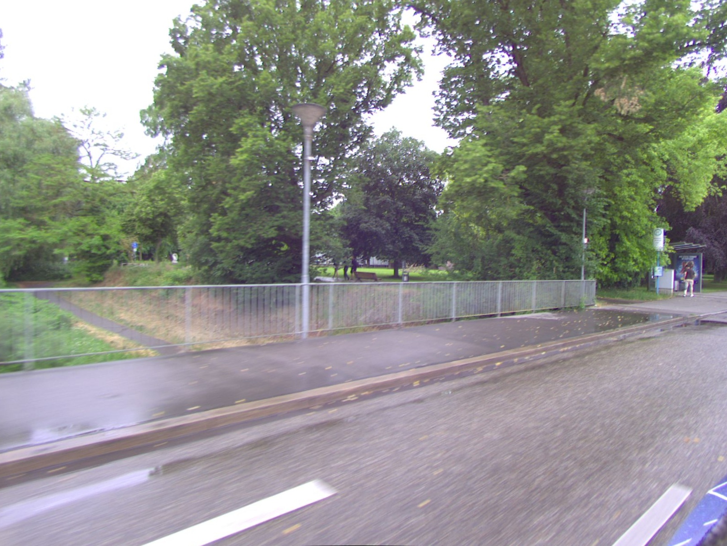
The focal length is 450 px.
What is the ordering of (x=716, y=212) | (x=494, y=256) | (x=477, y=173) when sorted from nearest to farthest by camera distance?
1. (x=477, y=173)
2. (x=494, y=256)
3. (x=716, y=212)

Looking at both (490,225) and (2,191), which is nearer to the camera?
(490,225)

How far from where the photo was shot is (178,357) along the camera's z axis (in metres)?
23.8

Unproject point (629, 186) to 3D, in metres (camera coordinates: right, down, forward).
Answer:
(12.44, -3.90, 21.10)

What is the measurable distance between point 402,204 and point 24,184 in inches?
1351

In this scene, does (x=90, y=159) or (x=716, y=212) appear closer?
(x=716, y=212)

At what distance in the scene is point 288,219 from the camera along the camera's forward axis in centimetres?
2278

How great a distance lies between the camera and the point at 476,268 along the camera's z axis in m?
19.2

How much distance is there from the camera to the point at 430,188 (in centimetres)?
3597

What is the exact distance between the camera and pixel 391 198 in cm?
3553

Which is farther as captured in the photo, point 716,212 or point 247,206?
point 716,212

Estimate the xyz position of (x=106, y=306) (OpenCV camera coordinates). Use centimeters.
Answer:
(-2062, 259, 3604)

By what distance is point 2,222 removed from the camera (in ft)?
131

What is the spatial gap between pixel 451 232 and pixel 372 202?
16.4 metres

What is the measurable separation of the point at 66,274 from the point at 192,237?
66.9 feet

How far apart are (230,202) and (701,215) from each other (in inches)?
1450

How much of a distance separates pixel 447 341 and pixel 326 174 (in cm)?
1817

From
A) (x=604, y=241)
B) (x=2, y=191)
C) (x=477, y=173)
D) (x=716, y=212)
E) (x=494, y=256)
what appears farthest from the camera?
(x=2, y=191)

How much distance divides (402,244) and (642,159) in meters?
17.3

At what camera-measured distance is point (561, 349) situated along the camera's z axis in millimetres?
8777

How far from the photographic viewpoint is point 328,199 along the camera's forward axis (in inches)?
1163

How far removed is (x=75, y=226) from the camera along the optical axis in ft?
126

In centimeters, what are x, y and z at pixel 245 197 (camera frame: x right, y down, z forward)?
(-615, -376, 2337)
